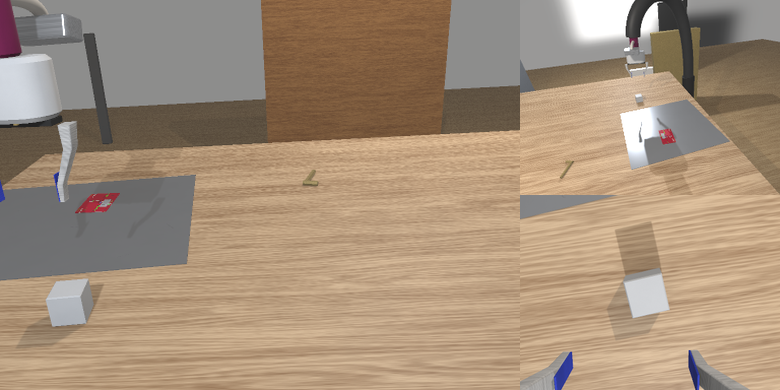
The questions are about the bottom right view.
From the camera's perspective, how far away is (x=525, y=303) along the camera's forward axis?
298 mm

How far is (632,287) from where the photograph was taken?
0.26 meters

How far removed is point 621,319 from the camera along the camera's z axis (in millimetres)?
304

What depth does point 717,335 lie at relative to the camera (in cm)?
31.1

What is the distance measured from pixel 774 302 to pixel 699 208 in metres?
0.13

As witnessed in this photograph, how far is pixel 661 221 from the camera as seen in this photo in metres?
0.28

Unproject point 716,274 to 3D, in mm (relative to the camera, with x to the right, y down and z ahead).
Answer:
(70, -19, 295)

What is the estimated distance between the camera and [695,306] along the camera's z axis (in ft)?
0.99

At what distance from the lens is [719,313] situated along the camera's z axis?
30.5 centimetres

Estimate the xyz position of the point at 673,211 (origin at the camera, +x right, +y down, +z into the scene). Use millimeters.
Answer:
(24, -81, 280)

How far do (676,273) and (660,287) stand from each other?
42 millimetres

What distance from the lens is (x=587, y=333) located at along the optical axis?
0.31m

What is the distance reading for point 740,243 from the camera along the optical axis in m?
0.29

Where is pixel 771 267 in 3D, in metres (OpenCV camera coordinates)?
(0.129, -0.026, 0.295)
